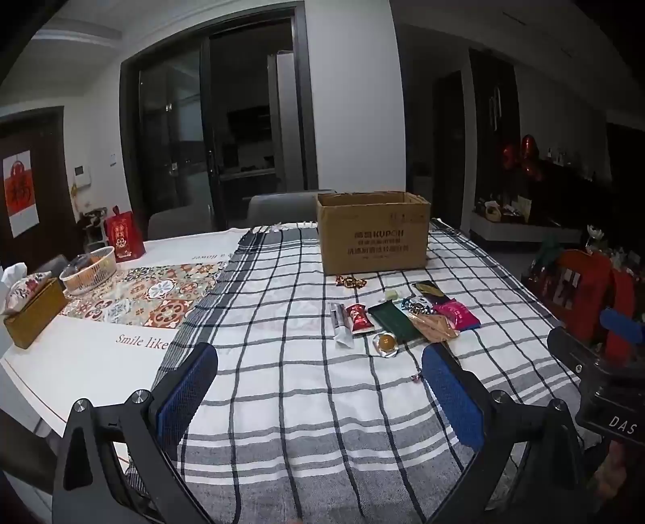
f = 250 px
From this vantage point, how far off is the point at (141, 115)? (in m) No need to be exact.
1.30 meters
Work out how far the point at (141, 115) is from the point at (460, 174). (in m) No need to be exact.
3.29 meters
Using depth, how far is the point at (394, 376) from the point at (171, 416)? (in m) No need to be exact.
0.27 meters
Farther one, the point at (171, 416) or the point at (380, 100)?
the point at (380, 100)
